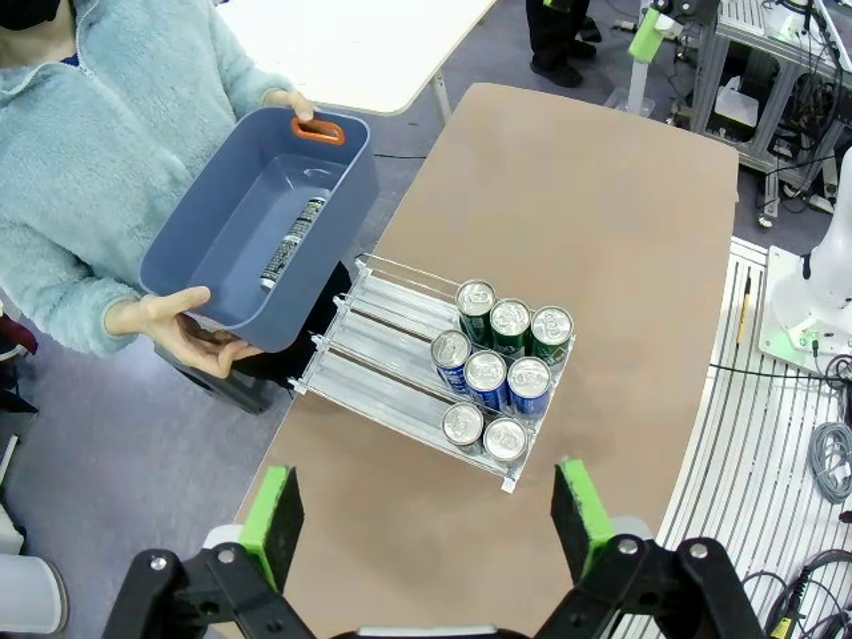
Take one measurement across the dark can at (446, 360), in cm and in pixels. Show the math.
Real size ≈ 3.9 cm
Opposite edges: (433, 359), (465, 362)
Apparent size = √((465 - 433)² + (362 - 359)²) = 32 px
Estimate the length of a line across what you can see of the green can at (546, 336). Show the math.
Real size ≈ 5.2 cm
Opposite edges: (531, 336), (573, 336)
Apparent size = 573 - 531 = 42 px
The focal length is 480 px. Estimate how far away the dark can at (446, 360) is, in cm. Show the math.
Depth = focal length · real size / apparent size = 480 · 3.9 / 32 = 58.5 cm
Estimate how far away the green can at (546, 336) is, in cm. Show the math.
Depth = focal length · real size / apparent size = 480 · 5.2 / 42 = 59.4 cm
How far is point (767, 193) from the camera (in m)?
1.600
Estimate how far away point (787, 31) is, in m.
1.042
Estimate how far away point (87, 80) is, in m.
0.407
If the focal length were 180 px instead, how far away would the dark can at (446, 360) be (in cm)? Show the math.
Depth = focal length · real size / apparent size = 180 · 3.9 / 32 = 21.9 cm
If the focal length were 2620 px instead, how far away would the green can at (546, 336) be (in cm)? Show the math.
Depth = focal length · real size / apparent size = 2620 · 5.2 / 42 = 324.4 cm
